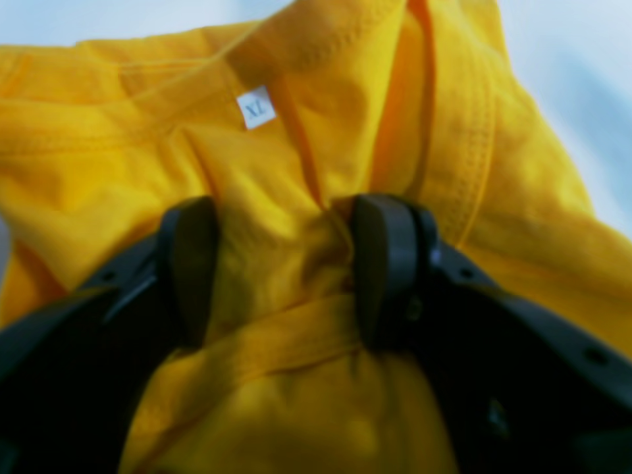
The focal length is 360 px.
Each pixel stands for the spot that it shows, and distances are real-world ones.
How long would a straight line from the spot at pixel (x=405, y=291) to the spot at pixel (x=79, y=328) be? 66 millimetres
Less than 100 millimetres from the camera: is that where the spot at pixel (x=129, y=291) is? yes
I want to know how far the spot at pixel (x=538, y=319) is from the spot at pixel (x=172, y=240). 74 millimetres
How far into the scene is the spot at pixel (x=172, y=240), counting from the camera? 80 millimetres
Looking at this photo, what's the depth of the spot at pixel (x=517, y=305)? 67 millimetres
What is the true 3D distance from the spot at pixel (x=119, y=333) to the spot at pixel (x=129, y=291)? 9 millimetres
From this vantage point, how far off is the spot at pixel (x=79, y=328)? 62 millimetres
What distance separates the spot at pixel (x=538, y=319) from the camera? 64 millimetres
